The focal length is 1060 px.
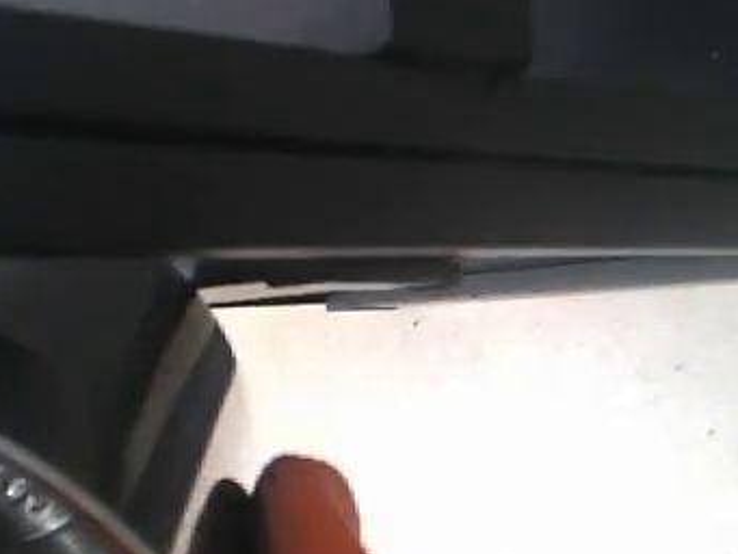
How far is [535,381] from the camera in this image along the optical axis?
344 mm

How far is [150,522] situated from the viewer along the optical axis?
0.090 m

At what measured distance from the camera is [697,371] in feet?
0.989

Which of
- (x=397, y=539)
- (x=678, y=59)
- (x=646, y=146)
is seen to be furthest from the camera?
(x=397, y=539)

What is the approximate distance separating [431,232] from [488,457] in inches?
9.80

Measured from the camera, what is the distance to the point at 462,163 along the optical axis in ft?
0.401

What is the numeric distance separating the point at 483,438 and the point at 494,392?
16mm

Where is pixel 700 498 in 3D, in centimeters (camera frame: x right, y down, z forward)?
(8.9, 6.0, 30.4)

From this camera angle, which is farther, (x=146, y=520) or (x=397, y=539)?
(x=397, y=539)

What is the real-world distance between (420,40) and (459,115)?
0.034 ft

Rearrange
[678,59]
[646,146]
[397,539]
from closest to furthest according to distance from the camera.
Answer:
1. [646,146]
2. [678,59]
3. [397,539]

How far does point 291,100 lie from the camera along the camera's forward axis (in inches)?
4.09

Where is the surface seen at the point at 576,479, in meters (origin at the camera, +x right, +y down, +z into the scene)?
(0.062, 0.061, 0.334)

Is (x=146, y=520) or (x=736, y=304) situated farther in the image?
(x=736, y=304)

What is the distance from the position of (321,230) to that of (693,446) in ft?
0.717

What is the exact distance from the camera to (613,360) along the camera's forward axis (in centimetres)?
32.2

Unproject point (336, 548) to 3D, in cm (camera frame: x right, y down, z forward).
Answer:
(-0.3, 2.4, 9.5)

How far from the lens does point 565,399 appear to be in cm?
33.5

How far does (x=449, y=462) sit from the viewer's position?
1.230 ft

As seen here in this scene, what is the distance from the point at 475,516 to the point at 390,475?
4.2 cm

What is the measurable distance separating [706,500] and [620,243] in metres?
0.180

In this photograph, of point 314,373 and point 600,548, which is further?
point 314,373

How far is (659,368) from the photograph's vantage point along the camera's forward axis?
31.1 centimetres
